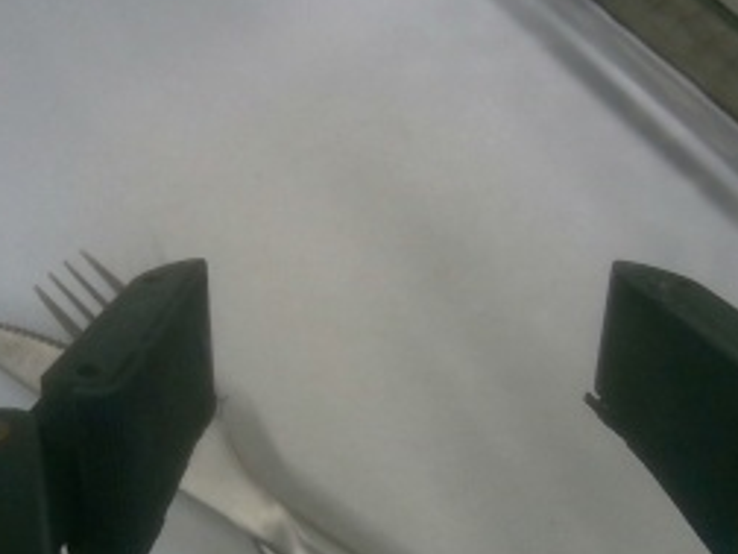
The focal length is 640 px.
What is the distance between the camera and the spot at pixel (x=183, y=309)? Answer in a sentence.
From where the picture was taken, the spot at pixel (x=183, y=309) is about 9 centimeters away.

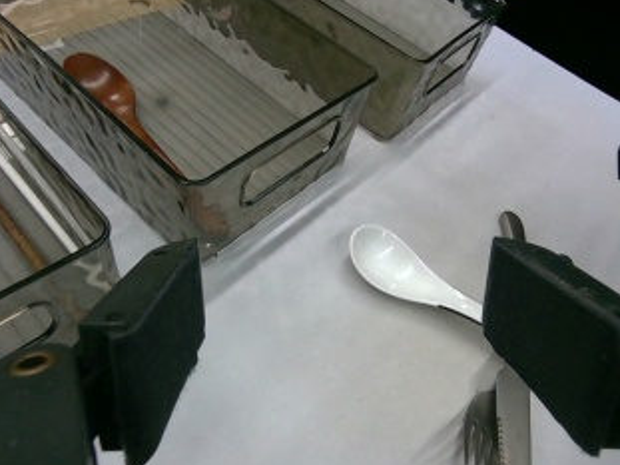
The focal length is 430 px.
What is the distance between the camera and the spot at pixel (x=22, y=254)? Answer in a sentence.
From where the picture was taken, the spot at pixel (x=22, y=254) is about 24 centimeters away.

